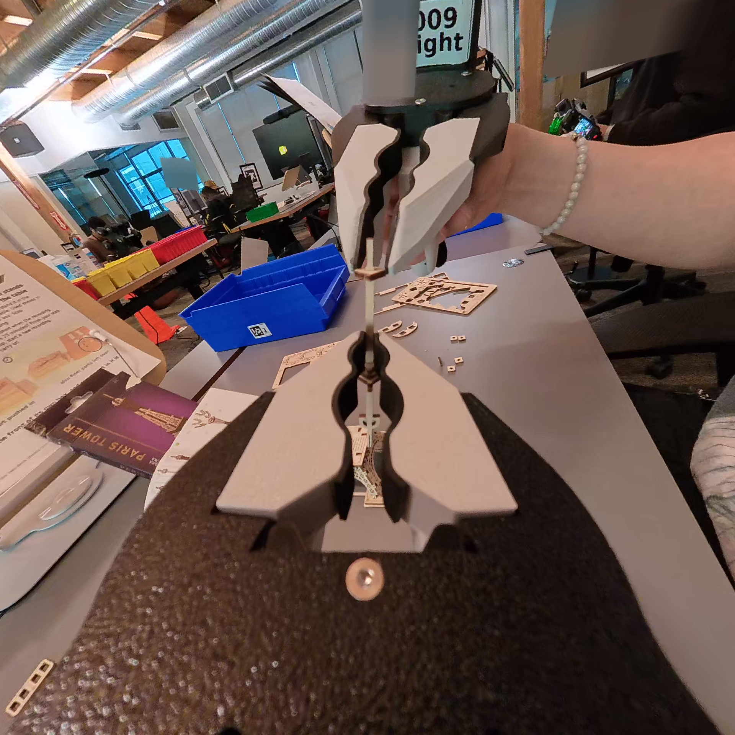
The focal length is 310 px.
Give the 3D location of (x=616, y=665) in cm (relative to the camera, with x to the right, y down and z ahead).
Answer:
(3.4, 4.0, 4.2)

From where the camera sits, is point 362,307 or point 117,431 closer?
point 117,431

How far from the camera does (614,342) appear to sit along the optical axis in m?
0.39

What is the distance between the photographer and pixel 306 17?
470.8cm

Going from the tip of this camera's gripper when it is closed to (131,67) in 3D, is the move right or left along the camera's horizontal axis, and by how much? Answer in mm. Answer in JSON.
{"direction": "left", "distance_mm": 3781}

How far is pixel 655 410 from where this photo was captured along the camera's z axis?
327 mm

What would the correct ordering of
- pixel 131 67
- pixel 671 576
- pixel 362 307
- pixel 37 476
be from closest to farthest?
pixel 671 576, pixel 37 476, pixel 362 307, pixel 131 67

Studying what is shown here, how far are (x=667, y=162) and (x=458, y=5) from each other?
18.8 cm

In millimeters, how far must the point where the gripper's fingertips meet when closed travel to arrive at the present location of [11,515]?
378

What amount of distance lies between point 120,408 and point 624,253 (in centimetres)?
52.6

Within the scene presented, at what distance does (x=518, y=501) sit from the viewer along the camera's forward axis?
0.07 meters

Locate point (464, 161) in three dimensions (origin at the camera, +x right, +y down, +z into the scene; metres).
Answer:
(0.042, -0.090, 0.134)

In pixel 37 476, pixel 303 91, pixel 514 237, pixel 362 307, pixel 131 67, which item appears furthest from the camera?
pixel 131 67

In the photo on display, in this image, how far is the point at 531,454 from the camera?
0.252 feet

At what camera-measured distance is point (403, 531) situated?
25.0 centimetres

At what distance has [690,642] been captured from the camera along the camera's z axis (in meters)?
0.16

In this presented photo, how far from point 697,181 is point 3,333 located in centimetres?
65.0

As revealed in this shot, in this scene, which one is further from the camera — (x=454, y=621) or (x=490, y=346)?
(x=490, y=346)

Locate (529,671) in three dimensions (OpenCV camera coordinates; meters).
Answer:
(0.022, 0.040, 0.041)

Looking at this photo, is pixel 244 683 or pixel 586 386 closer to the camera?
pixel 244 683

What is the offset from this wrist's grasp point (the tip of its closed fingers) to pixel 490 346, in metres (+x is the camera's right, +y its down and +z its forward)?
(0.159, -0.013, 0.246)

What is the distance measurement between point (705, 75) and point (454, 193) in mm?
1108

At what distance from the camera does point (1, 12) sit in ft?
10.61

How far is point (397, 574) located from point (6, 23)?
257.91 inches

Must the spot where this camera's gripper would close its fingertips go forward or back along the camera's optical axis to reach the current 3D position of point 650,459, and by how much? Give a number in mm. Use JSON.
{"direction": "forward", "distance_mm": 82}

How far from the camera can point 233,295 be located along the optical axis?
29.77 inches

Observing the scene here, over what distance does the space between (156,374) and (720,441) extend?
58.8 centimetres
